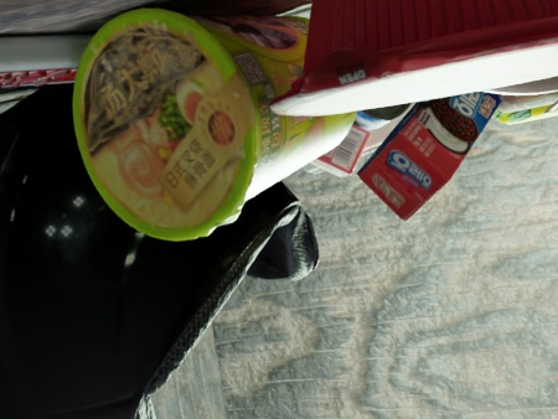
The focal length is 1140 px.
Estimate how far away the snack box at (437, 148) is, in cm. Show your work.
Edge pixels: (490, 94), (388, 207)
True size ≈ 12.7 cm
Size in the image = √((490 − 388)² + (207 − 94)²) = 152 px
Depth = focal length × true size / size in the image = 1140 × 12.7 / 152 = 95.2 cm
